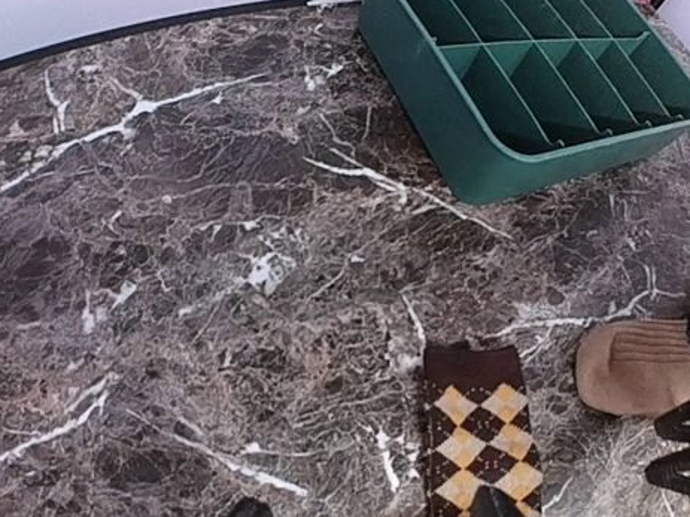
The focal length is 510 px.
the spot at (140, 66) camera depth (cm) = 37.5
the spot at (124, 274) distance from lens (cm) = 30.8
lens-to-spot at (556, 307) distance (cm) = 36.9
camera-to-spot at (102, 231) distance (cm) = 31.5
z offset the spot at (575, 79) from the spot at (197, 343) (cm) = 12.5
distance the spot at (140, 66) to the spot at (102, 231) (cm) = 15.0
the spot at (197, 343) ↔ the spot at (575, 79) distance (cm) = 39.8
